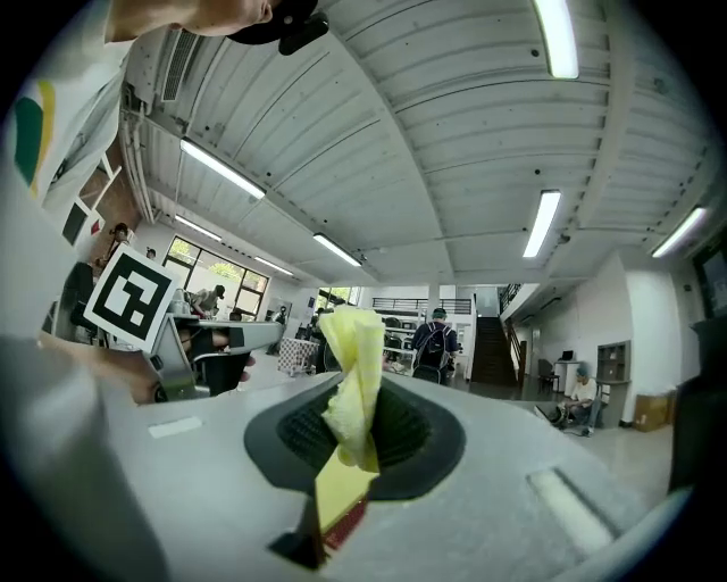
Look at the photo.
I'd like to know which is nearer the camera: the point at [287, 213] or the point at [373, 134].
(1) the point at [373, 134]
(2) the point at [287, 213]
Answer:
(1) the point at [373, 134]
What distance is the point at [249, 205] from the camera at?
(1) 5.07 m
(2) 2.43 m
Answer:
(2) 2.43 m
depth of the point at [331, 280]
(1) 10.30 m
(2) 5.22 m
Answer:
(2) 5.22 m
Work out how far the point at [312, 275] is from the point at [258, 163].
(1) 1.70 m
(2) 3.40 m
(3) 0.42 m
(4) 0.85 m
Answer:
(2) 3.40 m
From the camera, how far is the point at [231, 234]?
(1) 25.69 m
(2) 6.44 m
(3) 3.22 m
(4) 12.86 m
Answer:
(3) 3.22 m
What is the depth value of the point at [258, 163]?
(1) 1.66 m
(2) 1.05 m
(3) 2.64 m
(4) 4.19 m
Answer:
(1) 1.66 m
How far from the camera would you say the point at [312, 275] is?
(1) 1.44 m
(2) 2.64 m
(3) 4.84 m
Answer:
(3) 4.84 m
